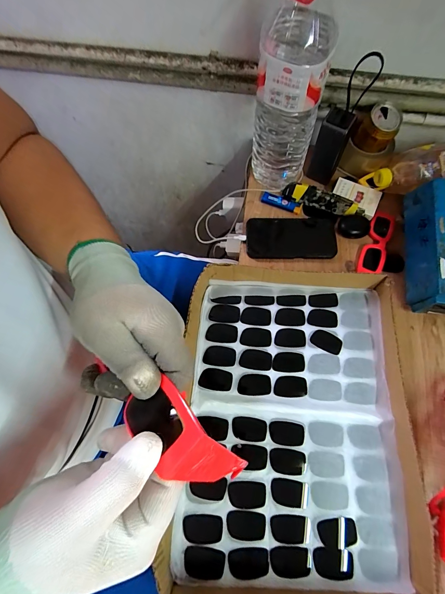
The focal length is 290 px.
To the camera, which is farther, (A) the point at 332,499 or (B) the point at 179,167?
(B) the point at 179,167

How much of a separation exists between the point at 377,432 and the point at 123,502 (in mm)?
372

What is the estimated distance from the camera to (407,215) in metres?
0.481

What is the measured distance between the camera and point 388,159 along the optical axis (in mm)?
545

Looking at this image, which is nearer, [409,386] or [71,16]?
[409,386]

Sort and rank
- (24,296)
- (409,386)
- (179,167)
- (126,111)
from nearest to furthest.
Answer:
1. (24,296)
2. (409,386)
3. (126,111)
4. (179,167)

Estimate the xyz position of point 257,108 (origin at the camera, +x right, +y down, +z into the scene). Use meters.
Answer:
(0.060, -0.302, 0.455)

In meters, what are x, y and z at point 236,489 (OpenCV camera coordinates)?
(0.023, 0.254, 0.398)

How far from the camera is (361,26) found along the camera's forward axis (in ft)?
1.456

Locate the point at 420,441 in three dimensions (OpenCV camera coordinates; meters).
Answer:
(0.297, 0.211, 0.416)

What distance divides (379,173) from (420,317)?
26.7 centimetres

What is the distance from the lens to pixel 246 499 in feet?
1.292

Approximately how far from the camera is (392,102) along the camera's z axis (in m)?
0.510

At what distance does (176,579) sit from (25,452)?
0.254 meters

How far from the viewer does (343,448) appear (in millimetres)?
406

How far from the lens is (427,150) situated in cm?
48.6

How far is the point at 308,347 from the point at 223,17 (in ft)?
1.752

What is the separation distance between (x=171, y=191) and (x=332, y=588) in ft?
2.937

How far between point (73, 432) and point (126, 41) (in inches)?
25.07

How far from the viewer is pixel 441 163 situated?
0.478 meters

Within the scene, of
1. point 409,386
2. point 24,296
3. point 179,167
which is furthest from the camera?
point 179,167

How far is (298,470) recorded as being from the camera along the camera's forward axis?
39.9cm

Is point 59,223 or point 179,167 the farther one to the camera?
point 179,167
